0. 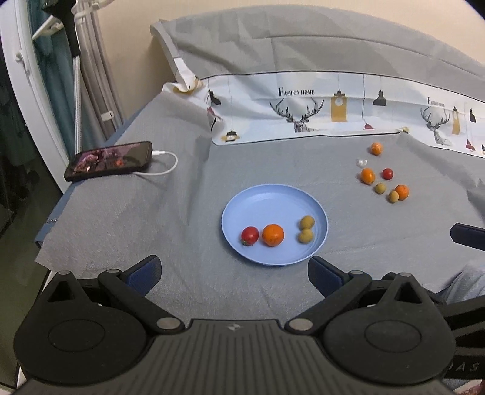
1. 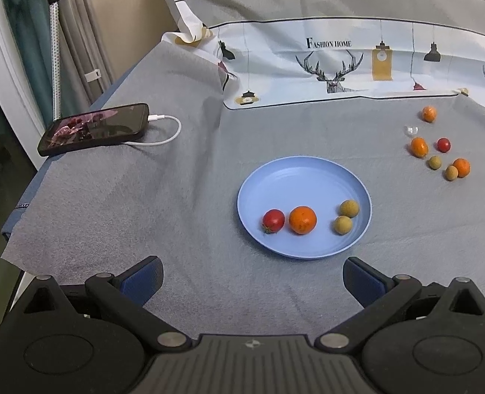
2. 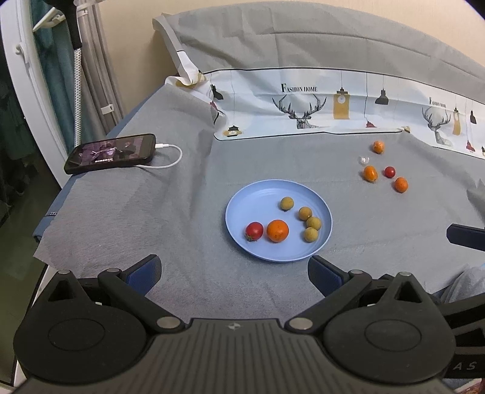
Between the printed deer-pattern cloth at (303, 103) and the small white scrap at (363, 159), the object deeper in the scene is the printed deer-pattern cloth.
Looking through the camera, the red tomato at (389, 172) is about 49.9 cm away.
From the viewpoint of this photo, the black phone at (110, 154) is 32.5 cm away.
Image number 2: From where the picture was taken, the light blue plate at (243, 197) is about 46.4 cm away.
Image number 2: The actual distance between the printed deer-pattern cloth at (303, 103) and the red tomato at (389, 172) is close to 37.8 cm.
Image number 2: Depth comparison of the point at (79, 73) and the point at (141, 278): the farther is the point at (79, 73).
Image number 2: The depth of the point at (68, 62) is 51.8 cm.
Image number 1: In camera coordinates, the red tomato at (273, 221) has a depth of 38.4 cm.
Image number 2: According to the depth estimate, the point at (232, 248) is 39.2 cm from the camera.
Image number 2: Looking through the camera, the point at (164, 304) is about 25.4 cm away.
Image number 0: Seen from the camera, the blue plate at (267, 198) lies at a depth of 48.3 cm.
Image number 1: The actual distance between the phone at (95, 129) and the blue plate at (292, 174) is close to 31.9 cm.
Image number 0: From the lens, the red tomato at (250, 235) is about 39.6 cm away.
